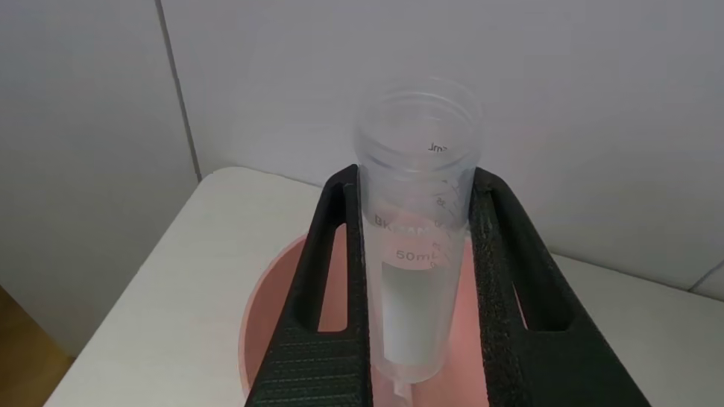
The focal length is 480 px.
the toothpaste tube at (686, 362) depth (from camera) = not in this picture
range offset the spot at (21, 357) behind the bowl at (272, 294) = 81 centimeters
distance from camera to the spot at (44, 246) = 61 centimeters
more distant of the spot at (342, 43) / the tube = the spot at (342, 43)
